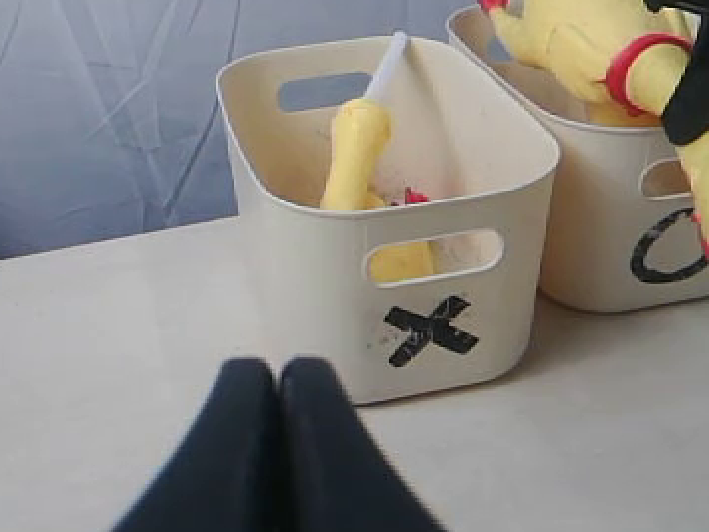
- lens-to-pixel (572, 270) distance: 66.1 centimetres
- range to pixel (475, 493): 54.9 centimetres
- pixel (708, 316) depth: 68.0 centimetres
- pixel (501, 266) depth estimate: 55.8 centimetres
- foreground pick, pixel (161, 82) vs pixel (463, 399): Pixel (463, 399)
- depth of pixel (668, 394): 61.6 centimetres
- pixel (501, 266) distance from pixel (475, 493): 12.2 centimetres
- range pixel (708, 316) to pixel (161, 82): 48.4 centimetres
